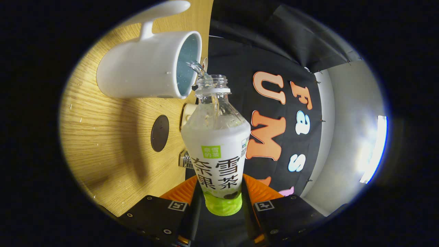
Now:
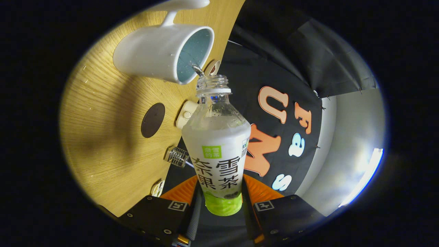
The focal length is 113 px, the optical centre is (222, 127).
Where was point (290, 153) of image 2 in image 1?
[297, 132]
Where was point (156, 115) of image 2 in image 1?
[162, 128]
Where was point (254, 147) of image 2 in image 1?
[261, 133]
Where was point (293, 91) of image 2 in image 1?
[285, 71]
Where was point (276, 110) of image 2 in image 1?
[274, 92]
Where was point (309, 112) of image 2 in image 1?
[306, 88]
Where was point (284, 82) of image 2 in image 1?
[274, 65]
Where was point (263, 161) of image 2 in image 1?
[273, 145]
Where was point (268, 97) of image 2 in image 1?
[263, 82]
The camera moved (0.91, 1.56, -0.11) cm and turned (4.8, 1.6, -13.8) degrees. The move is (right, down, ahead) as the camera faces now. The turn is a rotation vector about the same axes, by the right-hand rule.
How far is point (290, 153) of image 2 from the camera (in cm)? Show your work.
Match in image 1: (297, 132)
Lens distortion: too large to triangulate
Depth: about 79.6 cm
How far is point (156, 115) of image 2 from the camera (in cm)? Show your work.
Match in image 1: (162, 128)
Lens distortion: too large to triangulate
Depth: about 20.7 cm
